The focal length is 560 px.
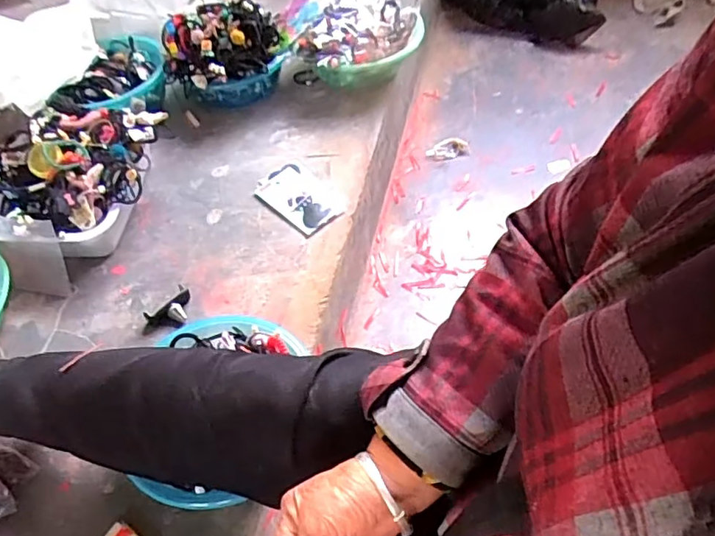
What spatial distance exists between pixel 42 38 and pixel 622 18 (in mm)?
1330

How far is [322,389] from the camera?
0.449 m

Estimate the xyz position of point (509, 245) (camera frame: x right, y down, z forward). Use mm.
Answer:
(104, -14, 394)

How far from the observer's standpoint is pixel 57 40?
1.060m

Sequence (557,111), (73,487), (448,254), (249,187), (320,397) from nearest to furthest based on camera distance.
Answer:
(320,397), (73,487), (249,187), (448,254), (557,111)

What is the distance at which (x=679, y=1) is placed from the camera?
154.0 cm

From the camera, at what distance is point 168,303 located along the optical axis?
756 mm

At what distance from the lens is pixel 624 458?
0.195 m

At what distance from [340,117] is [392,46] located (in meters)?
0.148

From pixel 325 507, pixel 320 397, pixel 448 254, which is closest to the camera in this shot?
pixel 325 507

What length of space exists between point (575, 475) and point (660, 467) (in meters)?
0.039

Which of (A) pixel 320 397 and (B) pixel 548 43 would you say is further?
(B) pixel 548 43

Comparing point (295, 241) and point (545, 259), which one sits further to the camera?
point (295, 241)

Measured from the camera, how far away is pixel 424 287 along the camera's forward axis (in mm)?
1008

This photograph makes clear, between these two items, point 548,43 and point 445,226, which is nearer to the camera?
point 445,226

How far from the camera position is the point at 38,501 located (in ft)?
1.956

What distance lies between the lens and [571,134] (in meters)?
1.281

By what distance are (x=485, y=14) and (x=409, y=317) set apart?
3.118 feet

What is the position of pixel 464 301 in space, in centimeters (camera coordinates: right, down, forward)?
(7.6, 2.6, 40.4)

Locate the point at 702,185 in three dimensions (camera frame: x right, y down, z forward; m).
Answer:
(0.118, -0.027, 0.201)

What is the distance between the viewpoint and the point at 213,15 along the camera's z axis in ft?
3.199

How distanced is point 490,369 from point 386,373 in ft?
0.261

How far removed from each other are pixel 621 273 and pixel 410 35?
0.886 metres
